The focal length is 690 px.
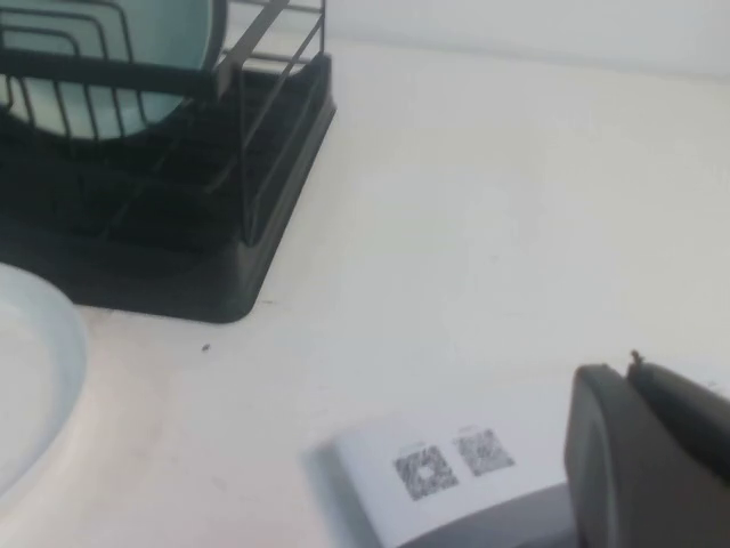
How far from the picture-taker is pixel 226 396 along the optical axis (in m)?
0.317

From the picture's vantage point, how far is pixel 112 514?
0.264 meters

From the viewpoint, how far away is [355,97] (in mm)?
616

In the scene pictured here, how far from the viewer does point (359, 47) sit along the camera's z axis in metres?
0.723

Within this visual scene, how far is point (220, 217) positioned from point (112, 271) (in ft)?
0.199

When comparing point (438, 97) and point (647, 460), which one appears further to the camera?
point (438, 97)

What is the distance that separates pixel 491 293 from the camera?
1.285 feet

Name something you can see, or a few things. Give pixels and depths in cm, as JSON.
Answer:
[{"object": "white card", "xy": [439, 462], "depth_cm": 26.7}]

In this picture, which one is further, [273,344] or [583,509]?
[273,344]

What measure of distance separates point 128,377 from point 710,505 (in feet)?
0.949

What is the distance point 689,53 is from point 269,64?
0.413 m

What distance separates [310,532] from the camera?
26.2 centimetres

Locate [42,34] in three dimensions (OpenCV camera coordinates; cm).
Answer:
(-17.9, -14.1, 39.8)

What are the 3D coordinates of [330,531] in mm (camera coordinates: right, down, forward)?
(-10, 95, 262)

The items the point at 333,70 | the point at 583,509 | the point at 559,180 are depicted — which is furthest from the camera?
the point at 333,70

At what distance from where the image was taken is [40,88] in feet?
1.261

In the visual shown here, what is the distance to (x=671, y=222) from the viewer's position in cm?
46.8

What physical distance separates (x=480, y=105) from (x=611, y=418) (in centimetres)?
55.6
